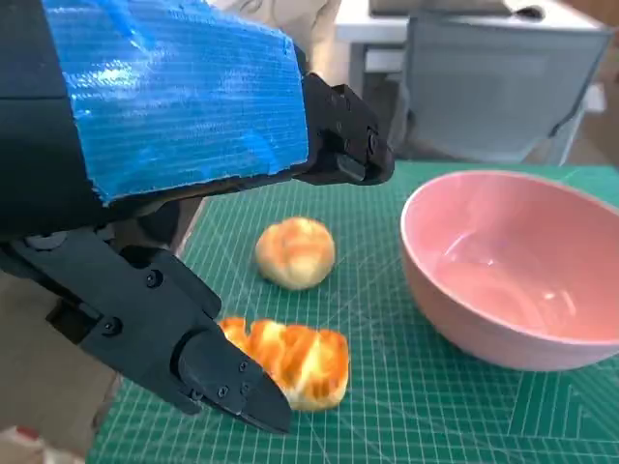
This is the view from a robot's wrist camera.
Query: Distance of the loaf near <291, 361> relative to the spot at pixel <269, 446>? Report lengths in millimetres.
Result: 60 millimetres.
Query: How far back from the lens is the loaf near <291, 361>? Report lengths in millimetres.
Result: 271 millimetres.
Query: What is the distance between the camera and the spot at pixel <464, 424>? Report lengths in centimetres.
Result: 27.3 centimetres.
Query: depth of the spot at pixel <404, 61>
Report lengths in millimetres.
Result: 1047 millimetres.
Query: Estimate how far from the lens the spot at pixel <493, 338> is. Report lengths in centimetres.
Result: 24.2 centimetres.
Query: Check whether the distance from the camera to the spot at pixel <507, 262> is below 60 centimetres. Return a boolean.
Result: True
